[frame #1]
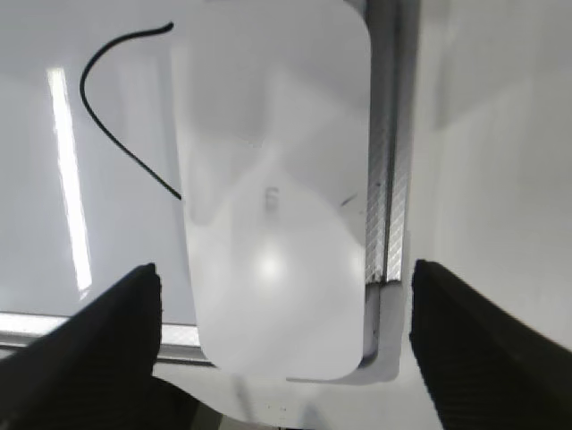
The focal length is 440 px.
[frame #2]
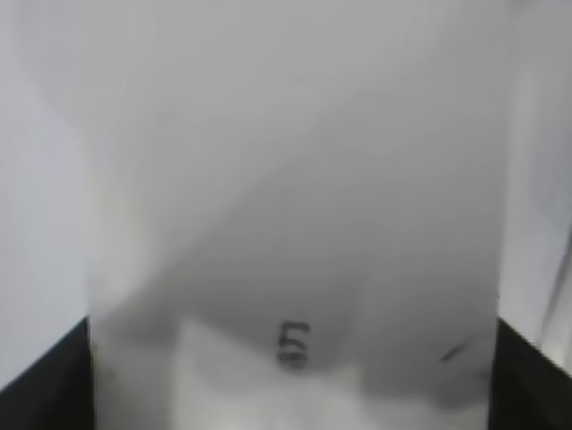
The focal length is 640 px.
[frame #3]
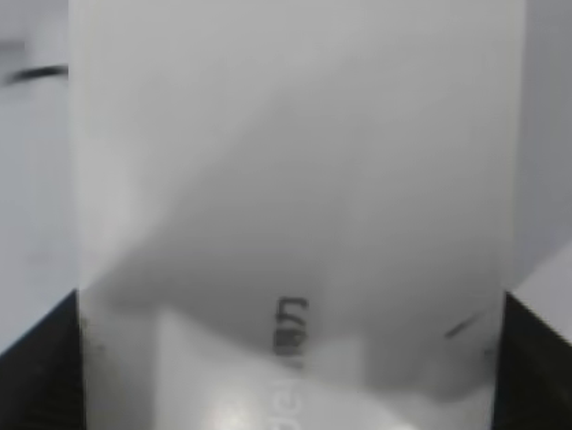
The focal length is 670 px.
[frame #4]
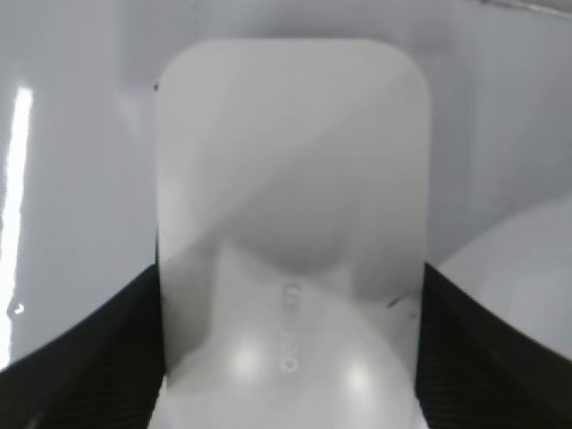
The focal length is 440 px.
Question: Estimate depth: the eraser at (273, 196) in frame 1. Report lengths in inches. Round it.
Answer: Roughly 6 inches.

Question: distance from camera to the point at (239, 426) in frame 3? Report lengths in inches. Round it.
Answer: Roughly 4 inches.

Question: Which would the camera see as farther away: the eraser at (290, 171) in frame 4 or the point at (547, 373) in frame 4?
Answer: The eraser at (290, 171) in frame 4.

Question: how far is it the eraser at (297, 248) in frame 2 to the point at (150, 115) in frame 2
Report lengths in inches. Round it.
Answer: Roughly 1 inch.

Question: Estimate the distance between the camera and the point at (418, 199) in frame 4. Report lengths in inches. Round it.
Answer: Roughly 4 inches.

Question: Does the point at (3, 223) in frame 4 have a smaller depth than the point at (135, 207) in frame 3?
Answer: No.

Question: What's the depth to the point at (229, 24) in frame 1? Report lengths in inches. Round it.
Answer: Roughly 5 inches.

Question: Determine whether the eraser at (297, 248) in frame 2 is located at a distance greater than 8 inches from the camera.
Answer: No.

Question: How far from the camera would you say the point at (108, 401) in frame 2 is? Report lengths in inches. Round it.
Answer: Roughly 4 inches.

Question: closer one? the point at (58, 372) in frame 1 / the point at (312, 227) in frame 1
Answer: The point at (58, 372) in frame 1.

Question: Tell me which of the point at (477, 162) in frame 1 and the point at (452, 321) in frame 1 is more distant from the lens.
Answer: The point at (477, 162) in frame 1.

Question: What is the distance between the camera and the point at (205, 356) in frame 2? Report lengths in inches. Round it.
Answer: Roughly 4 inches.

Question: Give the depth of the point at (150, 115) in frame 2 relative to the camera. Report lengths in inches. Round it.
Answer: Roughly 4 inches.

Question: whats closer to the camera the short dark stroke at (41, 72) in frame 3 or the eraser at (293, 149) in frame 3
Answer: The eraser.

